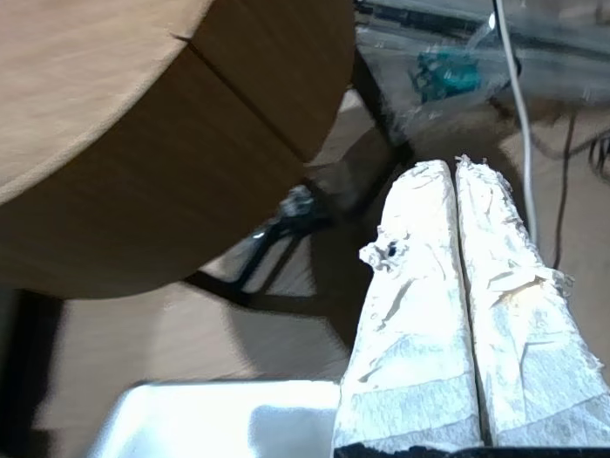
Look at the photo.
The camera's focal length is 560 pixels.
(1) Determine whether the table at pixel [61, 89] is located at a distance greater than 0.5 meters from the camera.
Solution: No
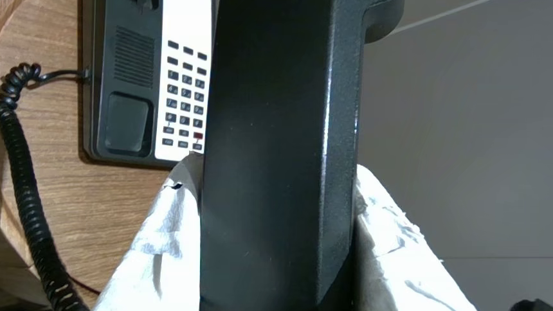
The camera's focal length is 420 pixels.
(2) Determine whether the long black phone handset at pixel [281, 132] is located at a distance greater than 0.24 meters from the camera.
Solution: No
